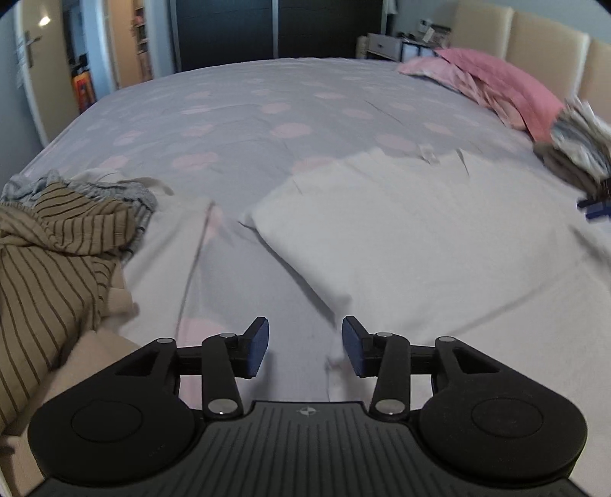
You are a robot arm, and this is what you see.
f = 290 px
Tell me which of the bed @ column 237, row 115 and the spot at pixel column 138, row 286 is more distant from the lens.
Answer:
the bed @ column 237, row 115
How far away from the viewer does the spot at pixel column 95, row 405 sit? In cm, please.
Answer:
around 4.8 cm
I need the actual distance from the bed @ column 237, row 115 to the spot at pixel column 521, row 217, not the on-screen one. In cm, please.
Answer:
around 53.7 cm
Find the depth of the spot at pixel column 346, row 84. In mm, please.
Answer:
around 740 mm
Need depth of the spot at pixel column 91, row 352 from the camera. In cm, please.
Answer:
around 11.7 cm
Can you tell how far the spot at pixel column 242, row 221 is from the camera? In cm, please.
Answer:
around 28.3 cm
